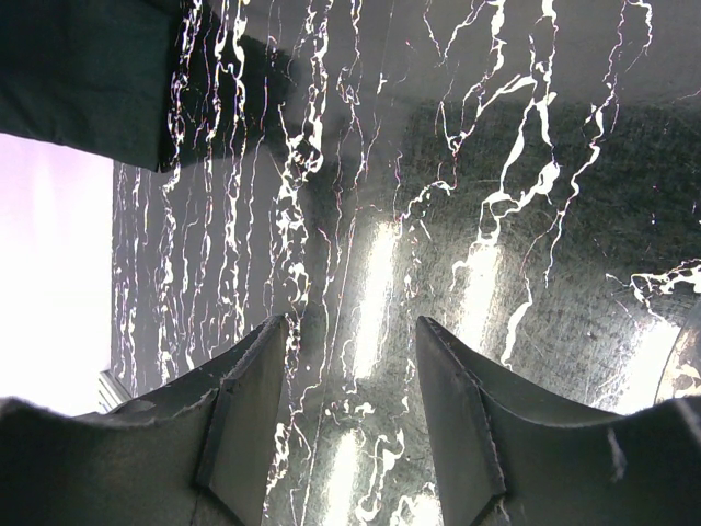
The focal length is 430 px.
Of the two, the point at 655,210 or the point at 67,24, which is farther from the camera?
the point at 67,24

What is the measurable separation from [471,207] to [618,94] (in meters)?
0.109

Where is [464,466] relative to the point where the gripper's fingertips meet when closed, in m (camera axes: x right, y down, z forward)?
(0.024, 0.021, -0.063)

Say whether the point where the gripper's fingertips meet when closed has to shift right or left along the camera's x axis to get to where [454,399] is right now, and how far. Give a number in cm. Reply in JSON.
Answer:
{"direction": "right", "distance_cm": 2.4}

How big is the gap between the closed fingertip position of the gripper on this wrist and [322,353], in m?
0.291

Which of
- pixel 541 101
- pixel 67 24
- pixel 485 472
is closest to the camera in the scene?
pixel 485 472

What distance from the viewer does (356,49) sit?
36.6 centimetres

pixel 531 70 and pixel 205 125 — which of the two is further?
pixel 205 125

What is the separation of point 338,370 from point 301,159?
0.211m

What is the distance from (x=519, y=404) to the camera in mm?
74

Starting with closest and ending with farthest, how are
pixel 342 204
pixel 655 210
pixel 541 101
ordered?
1. pixel 655 210
2. pixel 541 101
3. pixel 342 204

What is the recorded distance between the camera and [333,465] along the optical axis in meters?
0.435

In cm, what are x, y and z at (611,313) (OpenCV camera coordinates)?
(15.3, 2.8, 25.4)

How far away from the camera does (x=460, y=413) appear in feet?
0.292

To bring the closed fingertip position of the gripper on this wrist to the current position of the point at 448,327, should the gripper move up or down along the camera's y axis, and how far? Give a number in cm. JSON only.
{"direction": "down", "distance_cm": 2.6}

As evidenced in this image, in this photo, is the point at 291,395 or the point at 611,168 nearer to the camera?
the point at 611,168

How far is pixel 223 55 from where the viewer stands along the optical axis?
1.641 ft

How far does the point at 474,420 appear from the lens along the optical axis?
0.259 feet

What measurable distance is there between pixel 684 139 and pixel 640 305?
0.092 m

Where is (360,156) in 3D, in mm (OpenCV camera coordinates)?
(5, -97, 374)

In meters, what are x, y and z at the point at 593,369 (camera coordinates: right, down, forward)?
(0.148, 0.063, 0.264)

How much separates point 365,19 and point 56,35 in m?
0.425

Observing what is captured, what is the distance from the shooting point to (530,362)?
0.290m

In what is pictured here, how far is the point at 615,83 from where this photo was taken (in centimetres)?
24.2

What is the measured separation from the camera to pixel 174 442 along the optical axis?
0.058 metres

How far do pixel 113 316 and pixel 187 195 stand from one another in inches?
15.76

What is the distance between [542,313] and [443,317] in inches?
3.00
